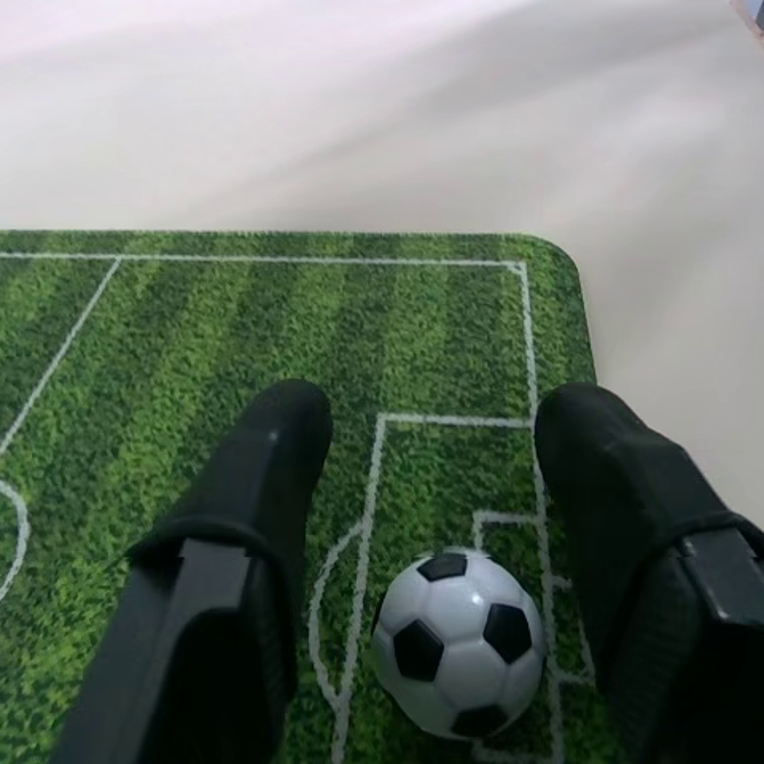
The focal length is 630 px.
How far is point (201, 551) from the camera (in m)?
0.066
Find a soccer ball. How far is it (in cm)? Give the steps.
Pixel: (457, 640)
Opposite edges: (395, 581), (524, 710)
Apparent size = √((524 - 395)² + (710 - 581)²) = 182 px
True size ≈ 2.4 cm
Depth = focal length · true size / apparent size = 630 · 2.4 / 182 = 8.3 cm
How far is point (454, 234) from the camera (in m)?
0.169
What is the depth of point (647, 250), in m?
0.163
